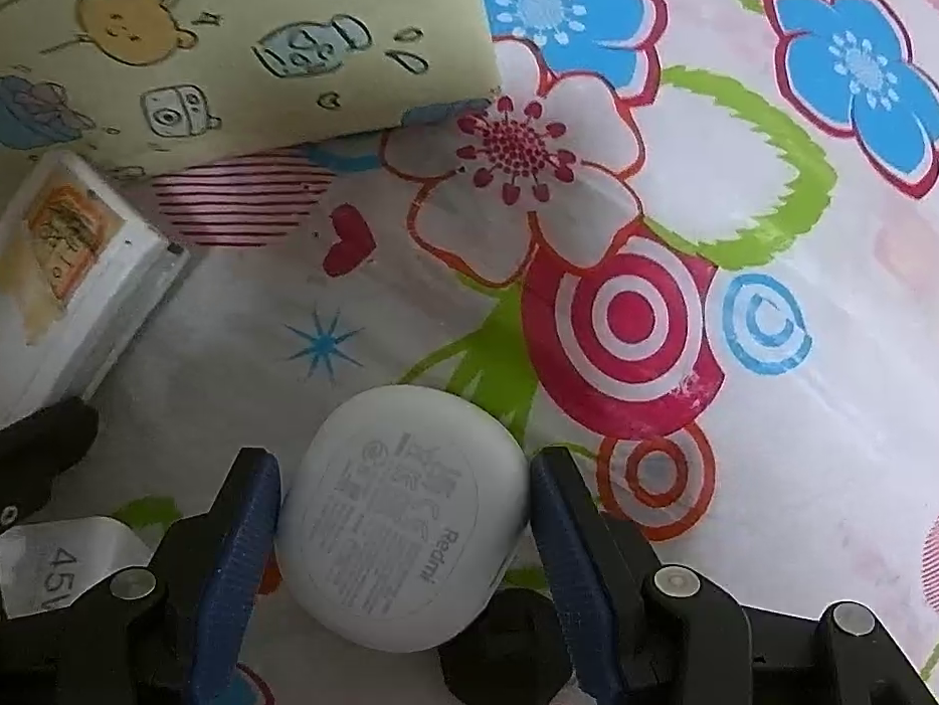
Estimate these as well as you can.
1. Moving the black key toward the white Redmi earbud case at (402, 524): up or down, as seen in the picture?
up
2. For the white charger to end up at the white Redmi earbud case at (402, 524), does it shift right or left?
right
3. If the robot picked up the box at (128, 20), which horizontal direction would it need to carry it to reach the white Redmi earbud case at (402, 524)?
right
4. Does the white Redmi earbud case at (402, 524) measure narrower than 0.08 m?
Yes.
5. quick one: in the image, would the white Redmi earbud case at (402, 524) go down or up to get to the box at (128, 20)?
up
